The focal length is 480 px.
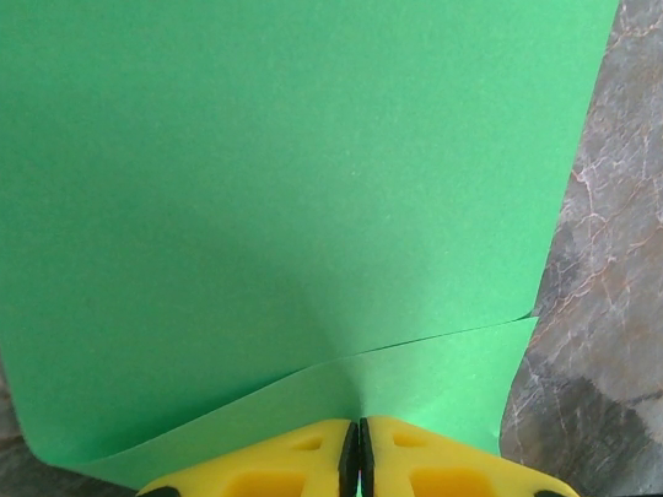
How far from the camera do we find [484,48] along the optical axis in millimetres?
80

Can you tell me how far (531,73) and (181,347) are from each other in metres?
0.08

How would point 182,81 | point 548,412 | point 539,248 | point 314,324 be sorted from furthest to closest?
1. point 548,412
2. point 539,248
3. point 314,324
4. point 182,81

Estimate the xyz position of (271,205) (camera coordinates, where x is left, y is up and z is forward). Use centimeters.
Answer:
(0.8, 0.6, 6.8)

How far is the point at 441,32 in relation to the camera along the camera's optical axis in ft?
0.25

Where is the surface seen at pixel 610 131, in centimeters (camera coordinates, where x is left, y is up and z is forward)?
(-6.5, 2.7, 11.0)

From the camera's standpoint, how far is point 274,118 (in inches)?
2.55

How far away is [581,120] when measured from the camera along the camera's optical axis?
101 mm

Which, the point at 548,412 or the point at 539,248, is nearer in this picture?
the point at 539,248

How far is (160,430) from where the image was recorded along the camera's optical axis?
6.9 cm

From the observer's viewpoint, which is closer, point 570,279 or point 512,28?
point 512,28

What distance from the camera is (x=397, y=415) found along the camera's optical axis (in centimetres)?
9.7

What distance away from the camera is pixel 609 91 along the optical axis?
105 mm

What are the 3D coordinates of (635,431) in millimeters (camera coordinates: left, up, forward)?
(-119, -72, 182)

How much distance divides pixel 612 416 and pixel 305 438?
13.6 centimetres

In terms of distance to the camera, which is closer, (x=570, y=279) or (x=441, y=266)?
(x=441, y=266)

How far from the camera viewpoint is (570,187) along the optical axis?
0.352ft

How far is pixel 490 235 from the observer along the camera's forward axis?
0.314ft

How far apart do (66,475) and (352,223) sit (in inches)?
2.08

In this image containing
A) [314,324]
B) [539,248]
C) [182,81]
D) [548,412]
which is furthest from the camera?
[548,412]

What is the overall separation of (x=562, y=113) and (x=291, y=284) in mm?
67

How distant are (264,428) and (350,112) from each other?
0.171 feet
